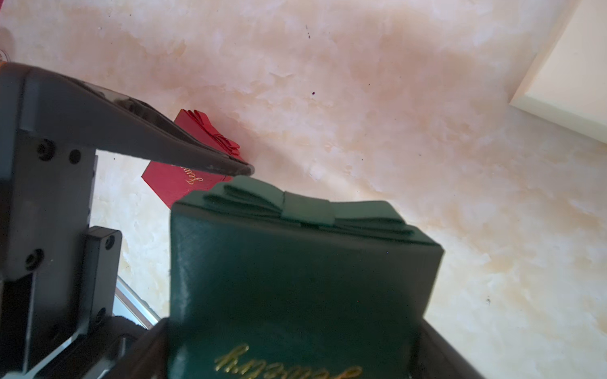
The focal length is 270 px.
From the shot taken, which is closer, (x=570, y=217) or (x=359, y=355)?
(x=359, y=355)

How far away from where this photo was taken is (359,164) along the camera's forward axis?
10.17 inches

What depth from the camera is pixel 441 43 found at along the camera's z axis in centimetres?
24.1

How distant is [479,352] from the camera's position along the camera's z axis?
23.4cm

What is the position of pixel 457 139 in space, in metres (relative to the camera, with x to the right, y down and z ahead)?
(0.130, -0.040, 0.238)

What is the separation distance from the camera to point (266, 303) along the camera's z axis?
0.079 metres

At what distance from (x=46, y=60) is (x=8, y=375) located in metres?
0.456

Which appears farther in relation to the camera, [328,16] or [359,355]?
[328,16]

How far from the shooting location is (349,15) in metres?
0.262

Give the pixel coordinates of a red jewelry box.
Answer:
(188, 180)

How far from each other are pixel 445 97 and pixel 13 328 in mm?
299

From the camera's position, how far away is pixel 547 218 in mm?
223

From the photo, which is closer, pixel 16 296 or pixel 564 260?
pixel 16 296

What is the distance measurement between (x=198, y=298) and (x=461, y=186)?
23.1cm

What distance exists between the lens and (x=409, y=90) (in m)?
0.248

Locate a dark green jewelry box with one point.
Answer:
(297, 280)

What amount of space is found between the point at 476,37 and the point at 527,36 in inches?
1.43

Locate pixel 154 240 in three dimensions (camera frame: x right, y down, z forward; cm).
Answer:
(-18.0, 5.7, 31.8)

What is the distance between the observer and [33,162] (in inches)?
3.45
